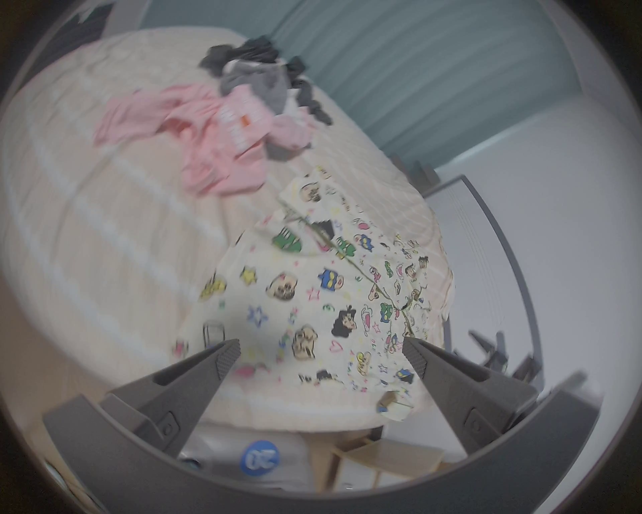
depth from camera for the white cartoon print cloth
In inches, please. 10.3 in
